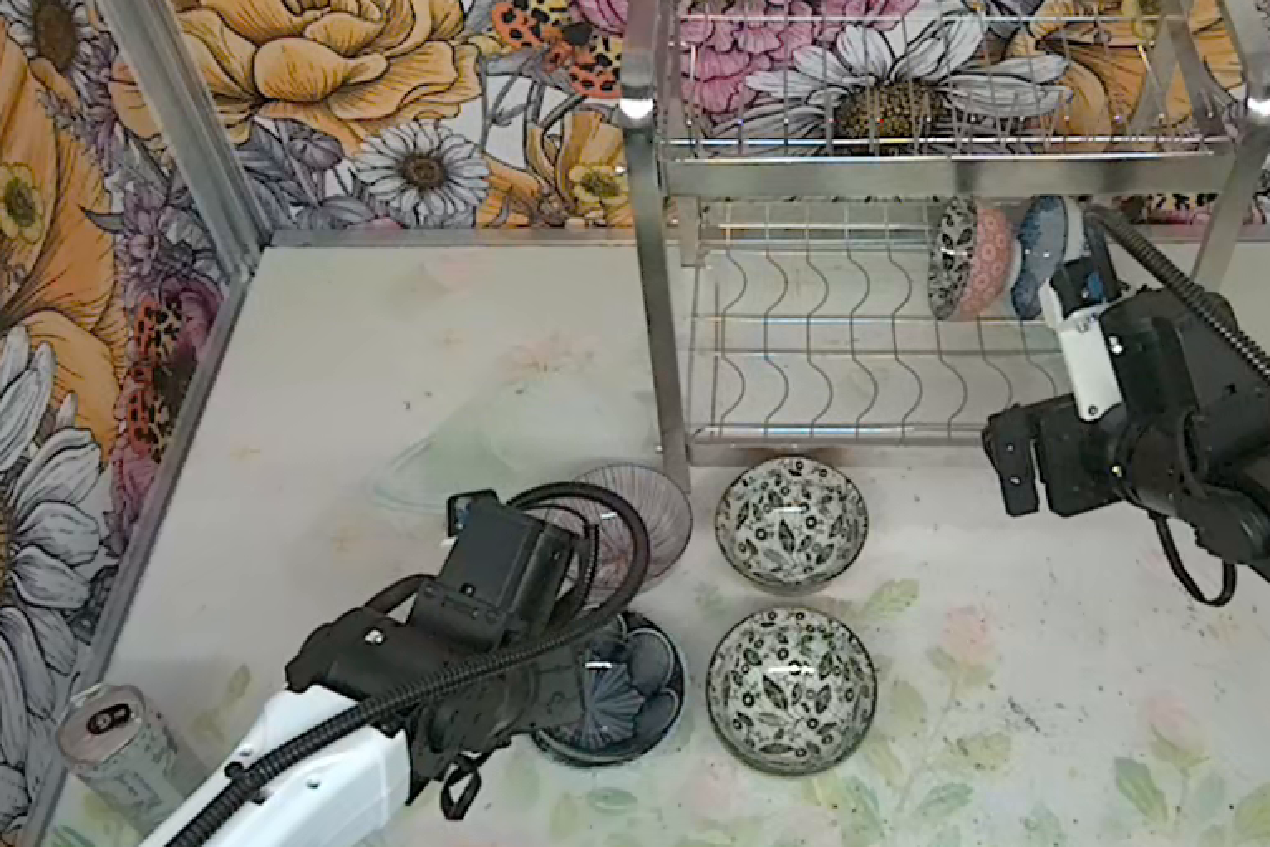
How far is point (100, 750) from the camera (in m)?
0.753
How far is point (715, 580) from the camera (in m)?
0.982
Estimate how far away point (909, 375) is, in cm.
108.1
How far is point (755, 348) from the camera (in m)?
1.087
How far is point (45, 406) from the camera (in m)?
0.939
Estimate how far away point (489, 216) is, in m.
1.256
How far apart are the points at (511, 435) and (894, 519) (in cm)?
33.5
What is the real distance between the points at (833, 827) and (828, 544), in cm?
21.7
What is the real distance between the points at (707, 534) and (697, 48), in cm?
43.2
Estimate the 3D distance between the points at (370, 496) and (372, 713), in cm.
52.3
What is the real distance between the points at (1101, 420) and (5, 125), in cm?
77.7
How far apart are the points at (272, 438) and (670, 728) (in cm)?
45.3
